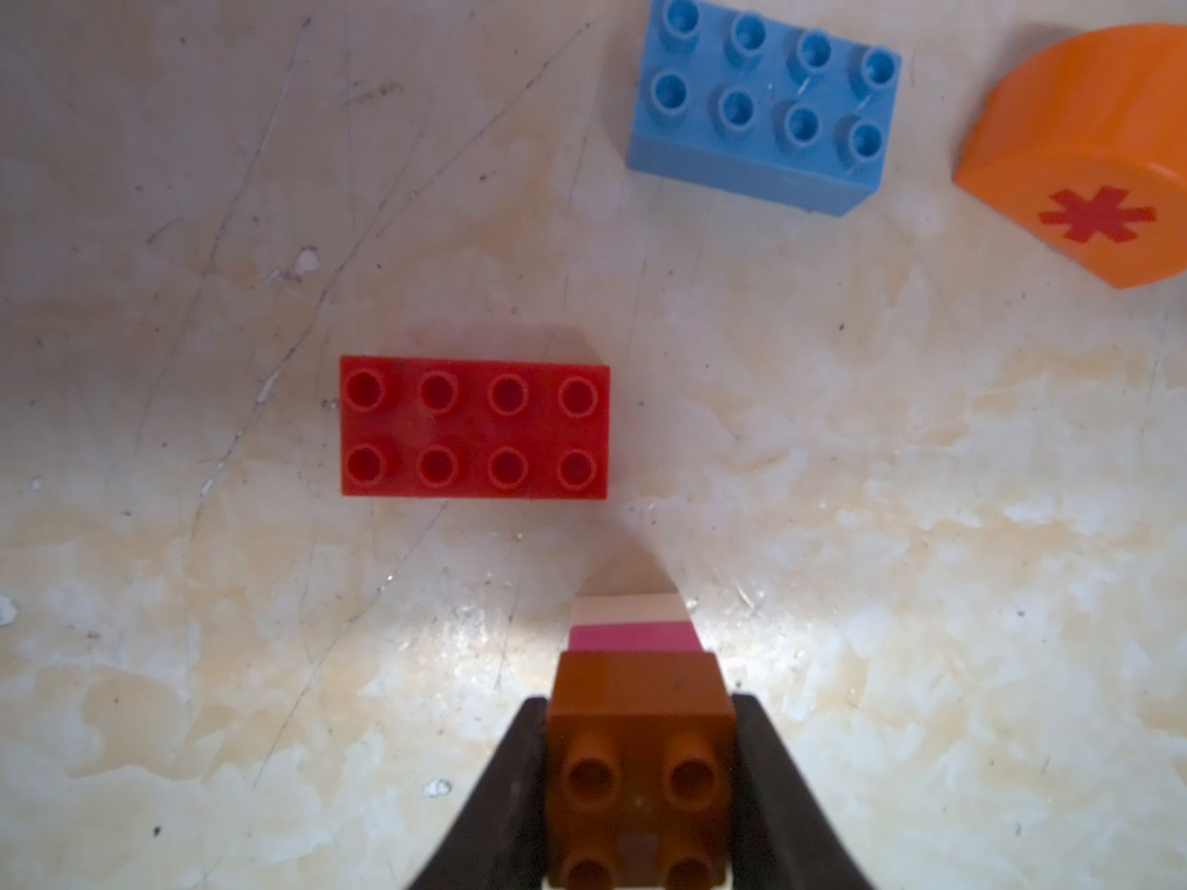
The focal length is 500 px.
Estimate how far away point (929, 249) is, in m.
0.147
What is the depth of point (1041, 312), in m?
0.152
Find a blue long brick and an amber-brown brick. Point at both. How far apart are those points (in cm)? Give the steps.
Blue long brick: at (761, 104), depth ~ 12.3 cm
Amber-brown brick: at (642, 770), depth ~ 7.9 cm
Offset in the image plane ~ 12.9 cm
Depth offset = 12.3 - 7.9 = 4.4 cm
Total distance = sqrt(offset in the image plane**2 + depth offset**2) = sqrt(12.9**2 + 4.4**2) = 13.6 cm
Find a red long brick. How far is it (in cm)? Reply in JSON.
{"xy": [473, 428], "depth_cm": 11.9}
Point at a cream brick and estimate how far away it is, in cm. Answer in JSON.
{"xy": [629, 610], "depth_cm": 13.4}
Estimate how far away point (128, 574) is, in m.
0.134
